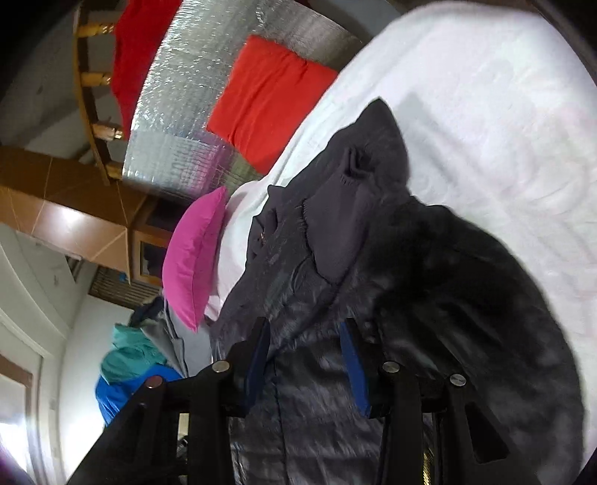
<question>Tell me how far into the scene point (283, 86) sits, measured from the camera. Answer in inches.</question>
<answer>I'd say 19.9 in.</answer>
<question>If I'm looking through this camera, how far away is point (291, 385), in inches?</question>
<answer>8.3 in or so.</answer>
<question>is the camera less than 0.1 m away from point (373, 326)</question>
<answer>no</answer>
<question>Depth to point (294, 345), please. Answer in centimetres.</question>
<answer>The depth is 22.8 cm.</answer>
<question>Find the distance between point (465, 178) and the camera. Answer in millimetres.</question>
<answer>The depth is 130 mm.</answer>
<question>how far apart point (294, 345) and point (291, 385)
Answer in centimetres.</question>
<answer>Roughly 4.4 cm in a straight line.</answer>
